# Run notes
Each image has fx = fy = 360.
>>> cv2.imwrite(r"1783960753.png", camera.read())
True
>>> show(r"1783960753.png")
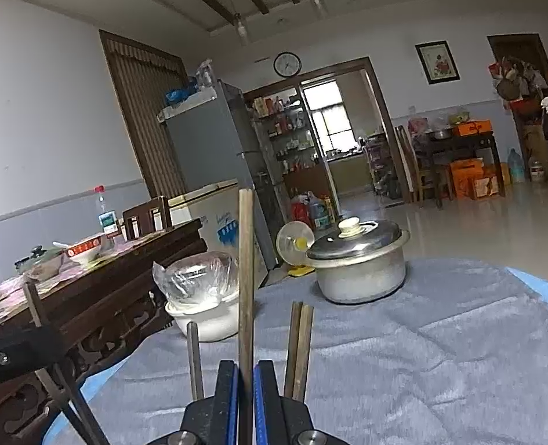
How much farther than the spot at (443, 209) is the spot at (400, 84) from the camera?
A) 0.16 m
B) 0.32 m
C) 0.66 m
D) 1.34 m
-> C)
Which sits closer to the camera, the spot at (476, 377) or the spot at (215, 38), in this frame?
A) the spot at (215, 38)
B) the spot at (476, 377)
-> B)
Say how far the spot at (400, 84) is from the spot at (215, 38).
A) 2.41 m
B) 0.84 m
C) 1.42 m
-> A)
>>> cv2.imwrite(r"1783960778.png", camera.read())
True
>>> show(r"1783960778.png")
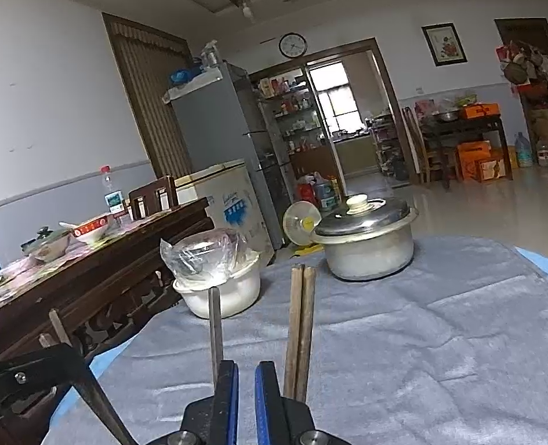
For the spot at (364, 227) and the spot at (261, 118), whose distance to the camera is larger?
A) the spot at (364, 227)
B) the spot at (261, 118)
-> B)
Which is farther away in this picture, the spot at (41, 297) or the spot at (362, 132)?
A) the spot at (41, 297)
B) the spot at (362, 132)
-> B)
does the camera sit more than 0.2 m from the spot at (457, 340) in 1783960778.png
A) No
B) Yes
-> B)
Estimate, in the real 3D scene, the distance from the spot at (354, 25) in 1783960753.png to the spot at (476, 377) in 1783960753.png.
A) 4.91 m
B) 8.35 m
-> A)
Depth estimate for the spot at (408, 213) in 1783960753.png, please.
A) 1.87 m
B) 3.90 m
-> B)
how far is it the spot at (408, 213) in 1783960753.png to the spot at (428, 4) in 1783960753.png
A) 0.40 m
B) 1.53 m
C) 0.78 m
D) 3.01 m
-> D)
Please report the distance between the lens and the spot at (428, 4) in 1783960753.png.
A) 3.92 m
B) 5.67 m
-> A)
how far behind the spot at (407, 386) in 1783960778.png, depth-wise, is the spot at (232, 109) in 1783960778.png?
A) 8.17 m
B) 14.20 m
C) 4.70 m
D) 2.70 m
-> D)
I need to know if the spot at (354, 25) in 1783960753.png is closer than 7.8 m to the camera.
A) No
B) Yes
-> B)
